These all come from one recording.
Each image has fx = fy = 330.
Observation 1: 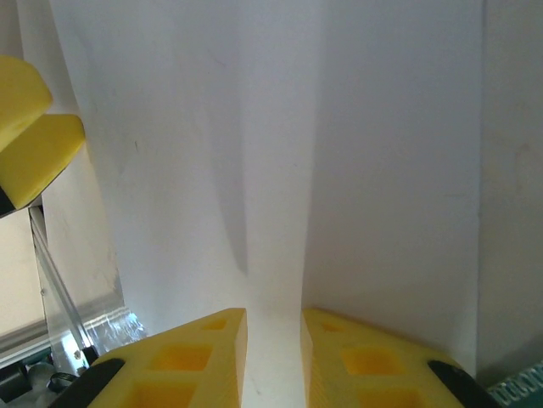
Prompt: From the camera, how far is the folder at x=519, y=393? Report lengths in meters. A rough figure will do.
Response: 0.06 m

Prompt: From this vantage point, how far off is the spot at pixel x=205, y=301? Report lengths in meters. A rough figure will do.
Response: 0.14 m

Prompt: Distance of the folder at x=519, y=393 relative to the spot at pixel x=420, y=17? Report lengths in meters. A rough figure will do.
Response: 0.07 m

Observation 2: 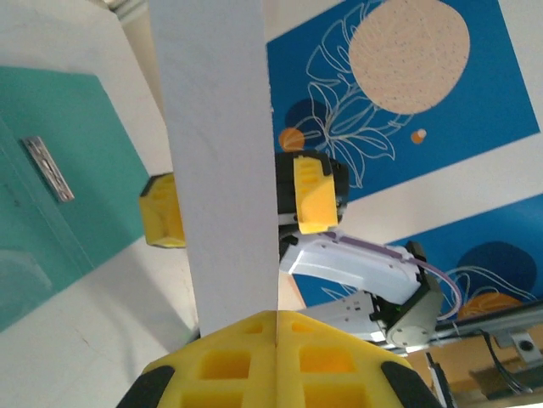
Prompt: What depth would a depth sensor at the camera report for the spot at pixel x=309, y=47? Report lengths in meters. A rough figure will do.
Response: 0.75 m

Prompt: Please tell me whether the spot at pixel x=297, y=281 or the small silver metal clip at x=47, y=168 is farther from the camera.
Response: the spot at pixel x=297, y=281

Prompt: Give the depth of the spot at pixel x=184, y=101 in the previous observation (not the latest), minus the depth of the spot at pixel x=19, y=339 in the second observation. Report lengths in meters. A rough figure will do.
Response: -0.25 m

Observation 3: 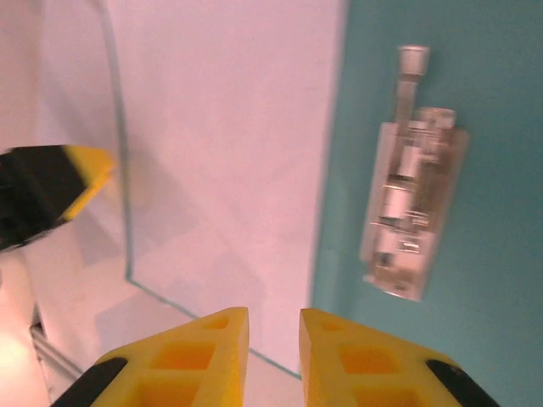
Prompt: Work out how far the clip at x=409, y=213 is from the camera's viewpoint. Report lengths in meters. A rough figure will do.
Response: 0.18 m

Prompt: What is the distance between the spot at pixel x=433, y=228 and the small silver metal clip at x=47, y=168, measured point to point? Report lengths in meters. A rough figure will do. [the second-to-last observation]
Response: 0.76 m

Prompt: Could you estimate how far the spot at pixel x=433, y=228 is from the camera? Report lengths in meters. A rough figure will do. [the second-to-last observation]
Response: 0.76 m

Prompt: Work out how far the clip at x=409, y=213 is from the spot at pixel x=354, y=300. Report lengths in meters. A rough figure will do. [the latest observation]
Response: 0.07 m

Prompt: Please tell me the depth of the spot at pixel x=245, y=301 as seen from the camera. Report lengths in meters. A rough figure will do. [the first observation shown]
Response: 0.11 m

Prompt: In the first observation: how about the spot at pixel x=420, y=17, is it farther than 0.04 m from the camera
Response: yes

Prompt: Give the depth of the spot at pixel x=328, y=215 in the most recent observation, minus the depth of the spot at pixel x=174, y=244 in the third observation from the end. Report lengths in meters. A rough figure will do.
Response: 0.07 m

